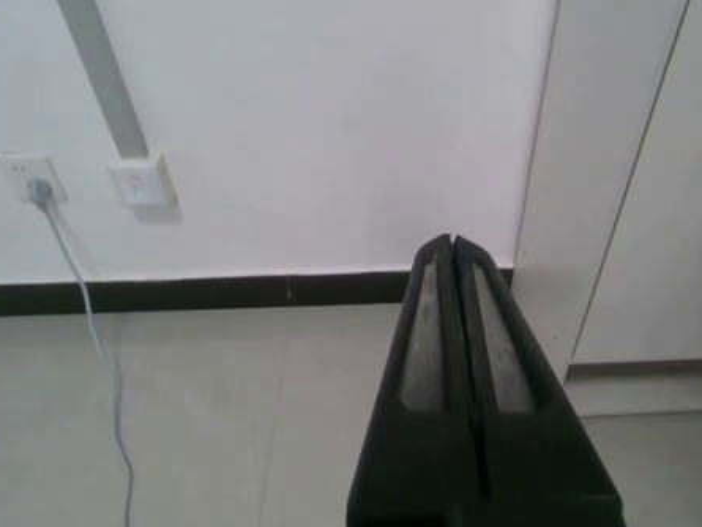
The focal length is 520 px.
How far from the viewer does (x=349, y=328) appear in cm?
81.2

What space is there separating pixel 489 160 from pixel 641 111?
0.300m

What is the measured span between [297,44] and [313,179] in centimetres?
17.4

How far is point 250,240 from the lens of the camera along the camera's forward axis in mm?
776

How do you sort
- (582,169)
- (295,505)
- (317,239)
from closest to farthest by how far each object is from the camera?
(582,169), (295,505), (317,239)

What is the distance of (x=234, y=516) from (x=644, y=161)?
1.959 feet

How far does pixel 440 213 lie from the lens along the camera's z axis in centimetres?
74.4

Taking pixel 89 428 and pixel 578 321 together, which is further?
pixel 89 428

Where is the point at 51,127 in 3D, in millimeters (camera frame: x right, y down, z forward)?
(-369, -169, 679)

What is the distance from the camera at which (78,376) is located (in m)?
0.787

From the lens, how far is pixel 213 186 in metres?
0.724

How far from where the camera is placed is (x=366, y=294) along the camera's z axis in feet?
2.684

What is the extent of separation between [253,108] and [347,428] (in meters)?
0.434

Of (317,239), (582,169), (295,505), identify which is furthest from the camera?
(317,239)

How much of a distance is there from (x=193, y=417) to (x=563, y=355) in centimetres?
50.1

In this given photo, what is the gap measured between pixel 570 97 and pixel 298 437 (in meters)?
0.541

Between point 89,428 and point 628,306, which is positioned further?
point 89,428

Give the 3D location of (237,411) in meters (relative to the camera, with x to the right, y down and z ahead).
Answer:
(-0.157, 0.205, 0.729)

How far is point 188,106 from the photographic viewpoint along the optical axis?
0.657 metres

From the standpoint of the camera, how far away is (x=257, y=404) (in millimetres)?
732

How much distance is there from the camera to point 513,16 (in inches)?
22.82

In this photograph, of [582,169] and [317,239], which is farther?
[317,239]

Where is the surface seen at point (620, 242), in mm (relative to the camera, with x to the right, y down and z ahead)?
(259, -21, 467)
